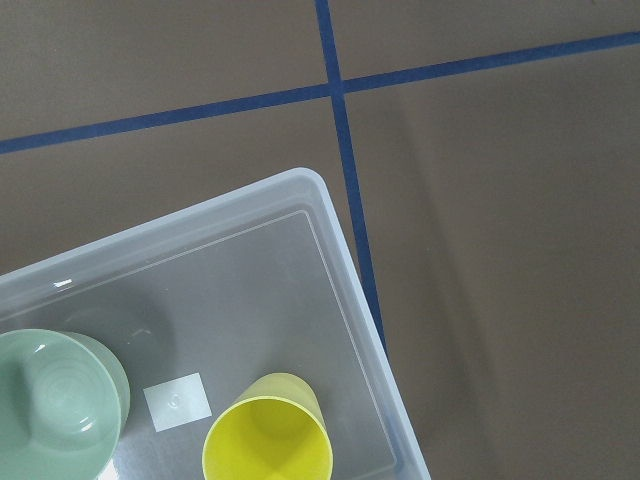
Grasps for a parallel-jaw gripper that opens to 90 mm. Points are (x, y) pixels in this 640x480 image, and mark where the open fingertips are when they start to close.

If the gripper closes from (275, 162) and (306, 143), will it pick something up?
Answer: No

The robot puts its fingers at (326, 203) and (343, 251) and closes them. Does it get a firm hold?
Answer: No

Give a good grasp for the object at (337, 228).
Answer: [[309, 216], [347, 198]]

